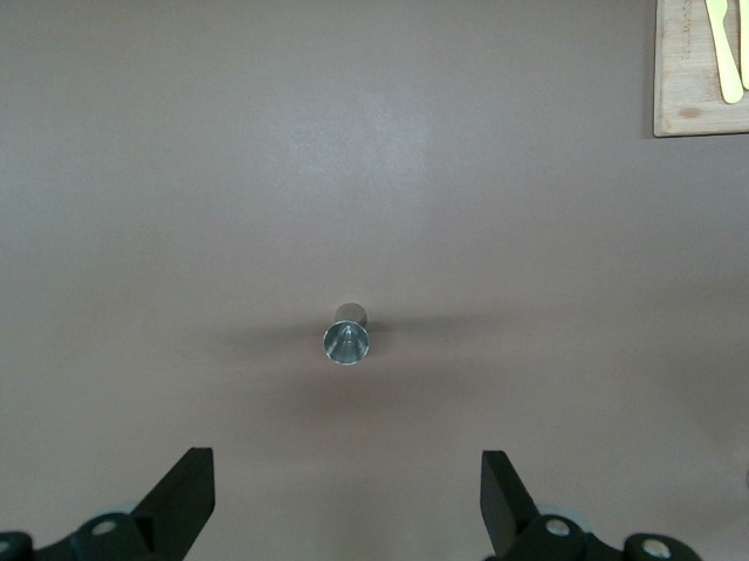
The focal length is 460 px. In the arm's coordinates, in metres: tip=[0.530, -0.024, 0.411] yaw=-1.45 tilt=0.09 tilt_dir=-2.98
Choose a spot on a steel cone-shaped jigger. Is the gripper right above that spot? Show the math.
Steel cone-shaped jigger: pixel (346, 339)
Where the gripper would land: (369, 275)
Gap right in the picture ≈ -0.023 m
Gap up in the picture ≈ -0.051 m
Picture right, in the arm's axes = (cos(yaw), sin(yaw)) = (cos(-1.45), sin(-1.45)) = (0.121, -0.993)
Picture up, in the arm's axes = (-sin(yaw), cos(yaw)) = (0.993, 0.121)
Move = gap right · picture right + gap up · picture up = -0.023 · (0.121, -0.993) + (-0.051) · (0.993, 0.121) = (-0.053, 0.017) m
Target = tip + move = (0.530, -0.024) + (-0.053, 0.017) = (0.477, -0.007) m
Length of the move = √((-0.053)² + 0.017²) = 0.056 m
Lined up (within 0.02 m)? 0.056 ≥ 0.02, so no
